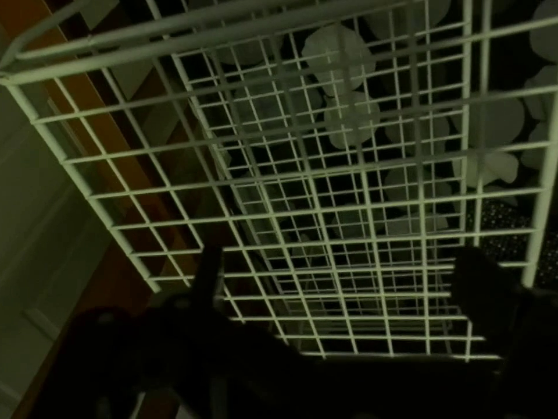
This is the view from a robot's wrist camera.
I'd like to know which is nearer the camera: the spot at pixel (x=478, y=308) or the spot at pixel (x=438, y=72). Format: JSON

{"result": "spot at pixel (x=478, y=308)"}

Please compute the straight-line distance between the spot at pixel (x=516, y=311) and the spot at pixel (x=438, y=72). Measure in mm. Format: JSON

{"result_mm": 473}

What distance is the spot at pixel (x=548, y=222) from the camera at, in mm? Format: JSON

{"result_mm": 643}

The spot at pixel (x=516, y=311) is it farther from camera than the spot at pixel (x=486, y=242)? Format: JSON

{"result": false}

